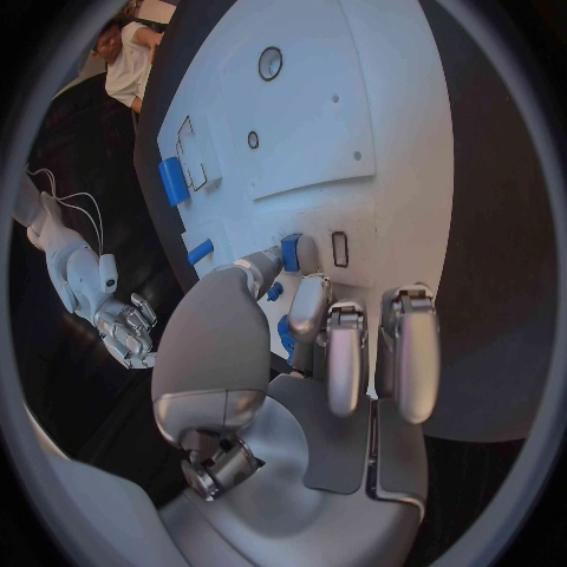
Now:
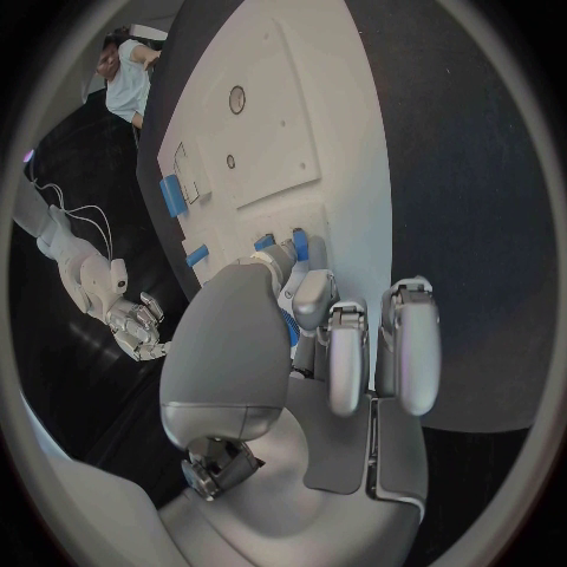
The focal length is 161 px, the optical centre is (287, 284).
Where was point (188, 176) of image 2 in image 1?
[193, 158]
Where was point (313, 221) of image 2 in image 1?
[361, 225]
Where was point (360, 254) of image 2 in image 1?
[408, 269]
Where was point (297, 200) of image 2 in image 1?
[340, 196]
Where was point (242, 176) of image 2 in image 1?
[268, 159]
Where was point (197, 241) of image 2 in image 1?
[201, 235]
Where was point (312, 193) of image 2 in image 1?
[361, 190]
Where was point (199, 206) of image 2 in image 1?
[204, 193]
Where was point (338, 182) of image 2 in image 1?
[396, 183]
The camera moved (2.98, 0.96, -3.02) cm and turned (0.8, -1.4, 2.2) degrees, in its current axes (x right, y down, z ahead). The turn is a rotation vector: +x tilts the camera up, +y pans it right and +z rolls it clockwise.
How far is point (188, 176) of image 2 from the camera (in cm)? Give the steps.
In image 1: (193, 158)
Lens distortion: too large to triangulate
Depth by eye ≈ 17.9 cm
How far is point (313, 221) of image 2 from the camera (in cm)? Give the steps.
In image 1: (361, 225)
Lens distortion: too large to triangulate
Depth by eye ≈ 13.0 cm
